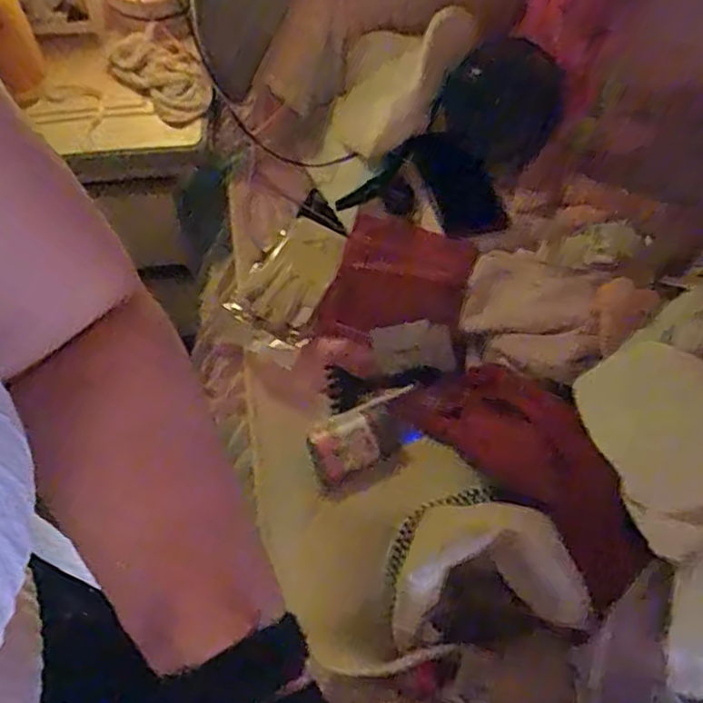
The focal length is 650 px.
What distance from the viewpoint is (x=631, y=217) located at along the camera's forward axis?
2.203 feet

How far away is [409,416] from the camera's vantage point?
0.673 metres

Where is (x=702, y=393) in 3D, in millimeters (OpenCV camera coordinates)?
(271, 33, 500)

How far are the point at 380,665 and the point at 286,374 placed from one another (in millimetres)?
305

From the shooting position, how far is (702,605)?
45.7cm

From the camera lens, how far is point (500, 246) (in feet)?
2.334

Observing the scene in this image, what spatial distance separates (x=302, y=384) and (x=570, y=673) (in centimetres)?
37.1

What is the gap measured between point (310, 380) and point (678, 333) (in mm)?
363

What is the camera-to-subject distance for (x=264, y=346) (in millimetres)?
716

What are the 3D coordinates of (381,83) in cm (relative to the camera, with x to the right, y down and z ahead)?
(3.8, -33.8, 81.5)

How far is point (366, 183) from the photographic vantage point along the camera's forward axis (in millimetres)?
784

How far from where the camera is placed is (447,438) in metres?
0.644

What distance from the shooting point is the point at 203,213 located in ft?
2.750

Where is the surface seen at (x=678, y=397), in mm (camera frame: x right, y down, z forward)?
(259, 36, 512)

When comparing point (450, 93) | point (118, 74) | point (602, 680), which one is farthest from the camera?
point (118, 74)

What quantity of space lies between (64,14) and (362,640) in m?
0.843

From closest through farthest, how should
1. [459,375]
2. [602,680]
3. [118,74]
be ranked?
[602,680] < [459,375] < [118,74]

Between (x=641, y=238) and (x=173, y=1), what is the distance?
0.653 metres

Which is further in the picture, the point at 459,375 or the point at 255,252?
the point at 255,252

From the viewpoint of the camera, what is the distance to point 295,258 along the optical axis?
2.588 ft

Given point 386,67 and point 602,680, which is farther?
point 386,67

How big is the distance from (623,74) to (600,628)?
0.563 meters

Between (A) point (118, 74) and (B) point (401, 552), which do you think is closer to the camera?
(B) point (401, 552)
